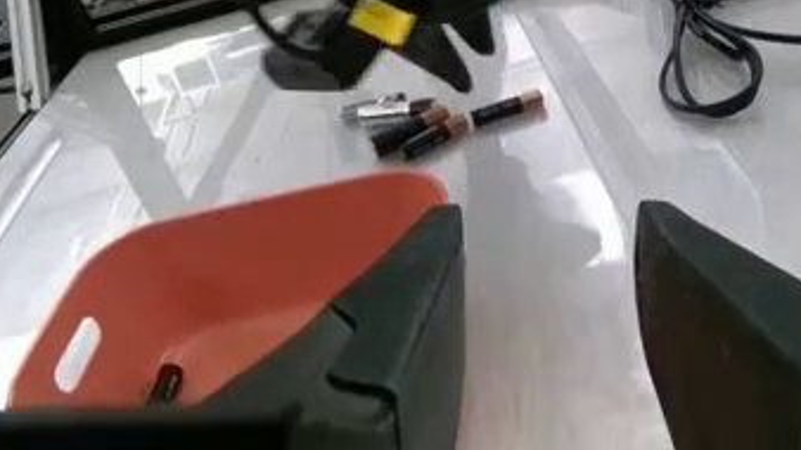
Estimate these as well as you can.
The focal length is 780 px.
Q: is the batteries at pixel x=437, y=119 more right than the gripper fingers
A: No.
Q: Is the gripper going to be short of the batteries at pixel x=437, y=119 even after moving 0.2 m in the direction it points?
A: Yes.
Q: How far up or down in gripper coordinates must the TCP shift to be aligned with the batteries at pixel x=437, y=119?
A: Down by 0.099 m.
